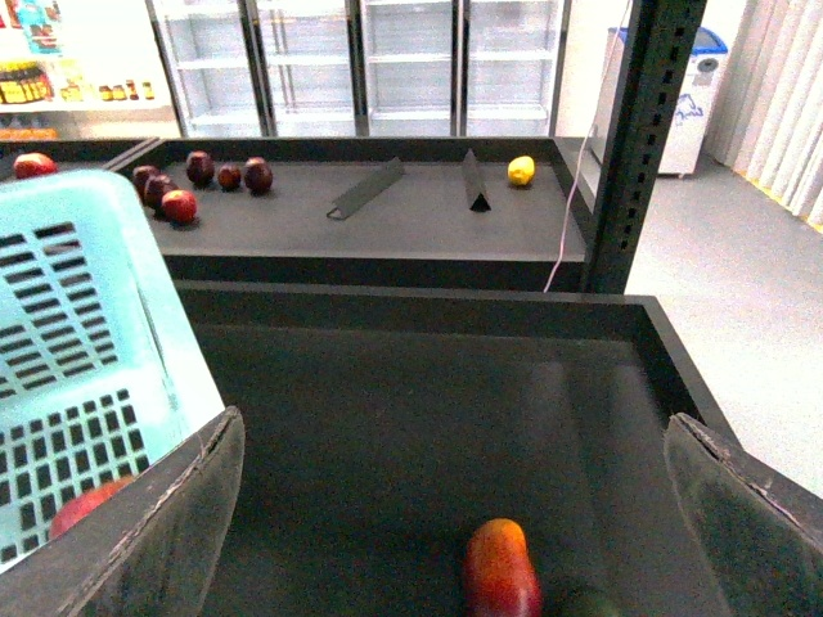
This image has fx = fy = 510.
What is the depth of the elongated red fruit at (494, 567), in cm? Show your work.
Actual size: about 6.4 cm
Edge pixels: (463, 567), (534, 567)
Size in the image = 534 - 463 = 71 px
Depth = focal length * actual size / size in the image = 510 * 6.4 / 71 = 46.0 cm
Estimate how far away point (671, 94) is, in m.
0.614
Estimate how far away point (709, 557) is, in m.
0.087
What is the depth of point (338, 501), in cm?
55.1
